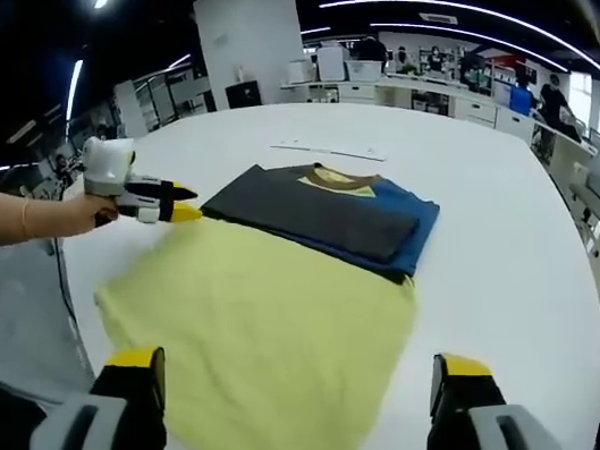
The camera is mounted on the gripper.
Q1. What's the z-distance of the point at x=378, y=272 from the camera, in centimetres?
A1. The point at x=378, y=272 sits about 23.7 cm away.

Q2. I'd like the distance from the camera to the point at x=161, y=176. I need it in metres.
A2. The depth is 0.583 m.

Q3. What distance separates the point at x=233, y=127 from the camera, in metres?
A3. It's 0.880 m away.

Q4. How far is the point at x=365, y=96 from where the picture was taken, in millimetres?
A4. The point at x=365, y=96 sits about 1946 mm away.

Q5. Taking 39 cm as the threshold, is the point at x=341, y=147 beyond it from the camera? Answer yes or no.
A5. Yes.

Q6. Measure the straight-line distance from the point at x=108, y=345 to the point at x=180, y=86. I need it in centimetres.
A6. About 608.0 cm, straight-line.

